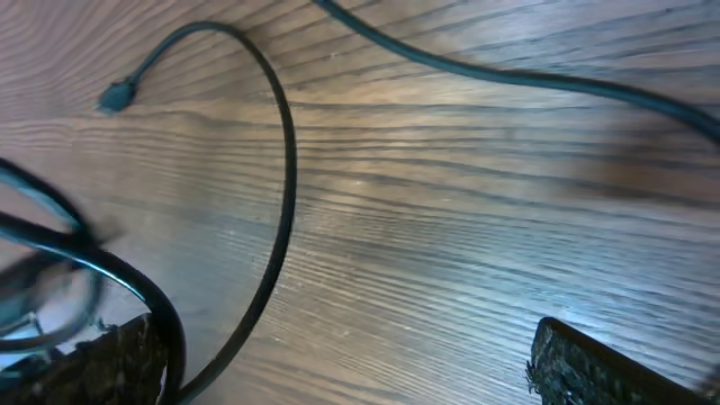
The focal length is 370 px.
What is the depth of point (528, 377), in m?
0.153
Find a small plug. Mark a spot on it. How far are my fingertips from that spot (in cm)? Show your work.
Where the fingertips would meet: pixel (356, 334), depth ≈ 9.5 cm
Small plug: pixel (116, 97), depth ≈ 25.6 cm
Forward = object depth − fingertip depth = 25.6 − 9.5 = 16.1 cm
Right of the fingertips ≈ -17.0 cm
Down from the fingertips ≈ -10.8 cm
Straight-line distance = √(forward² + right² + down²) = √(16.1² + (-17.0)² + (-10.8)²) = 25.8 cm
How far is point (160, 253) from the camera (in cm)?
30.8
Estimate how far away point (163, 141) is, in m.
0.249
